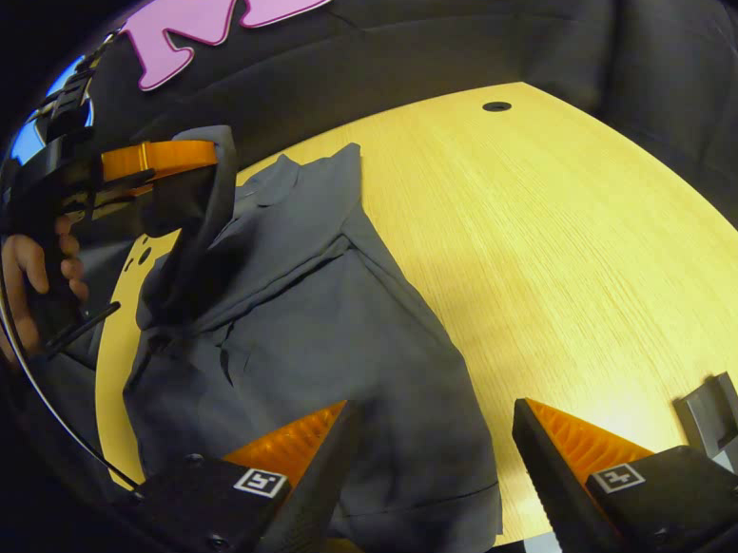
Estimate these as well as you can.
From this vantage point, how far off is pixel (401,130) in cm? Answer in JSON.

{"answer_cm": 49.3}

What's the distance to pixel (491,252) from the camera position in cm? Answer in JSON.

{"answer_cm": 27.3}

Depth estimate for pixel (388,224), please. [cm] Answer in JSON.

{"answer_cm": 34.9}

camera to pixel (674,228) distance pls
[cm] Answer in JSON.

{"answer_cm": 19.5}

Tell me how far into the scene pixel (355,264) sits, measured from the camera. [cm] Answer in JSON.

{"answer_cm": 31.7}

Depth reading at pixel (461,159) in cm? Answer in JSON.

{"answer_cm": 38.2}

